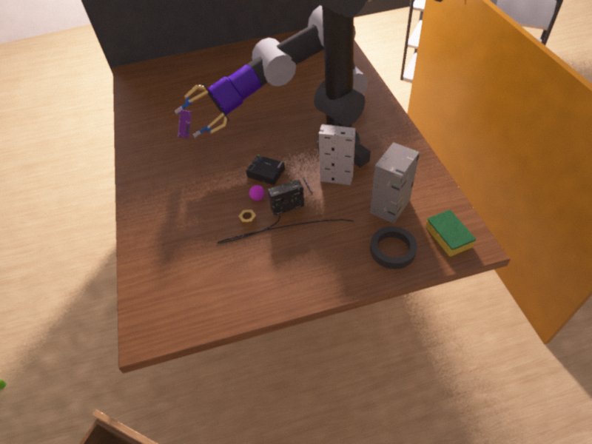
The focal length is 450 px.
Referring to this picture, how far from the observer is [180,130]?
46.29 inches

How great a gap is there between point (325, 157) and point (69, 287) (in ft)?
4.34

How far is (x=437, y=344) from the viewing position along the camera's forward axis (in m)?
1.62

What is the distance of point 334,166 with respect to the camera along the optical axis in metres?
1.17

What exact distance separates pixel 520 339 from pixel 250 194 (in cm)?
114.1

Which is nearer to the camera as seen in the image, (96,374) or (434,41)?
(96,374)

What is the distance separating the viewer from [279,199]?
1117 mm

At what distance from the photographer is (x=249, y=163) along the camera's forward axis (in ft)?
4.22

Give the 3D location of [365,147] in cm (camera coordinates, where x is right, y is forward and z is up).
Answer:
(19.1, 124.2, 20.6)

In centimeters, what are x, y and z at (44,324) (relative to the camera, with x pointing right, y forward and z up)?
(-99.5, 177.4, -40.5)

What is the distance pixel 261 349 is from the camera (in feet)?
5.42

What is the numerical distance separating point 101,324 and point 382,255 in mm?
1249

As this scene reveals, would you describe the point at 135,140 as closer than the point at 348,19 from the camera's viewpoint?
No

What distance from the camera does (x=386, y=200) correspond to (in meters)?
1.07

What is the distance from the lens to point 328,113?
1170 mm

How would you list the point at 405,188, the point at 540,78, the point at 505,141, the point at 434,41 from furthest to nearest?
the point at 434,41 > the point at 505,141 > the point at 540,78 > the point at 405,188

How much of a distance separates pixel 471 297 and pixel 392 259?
87.0 centimetres
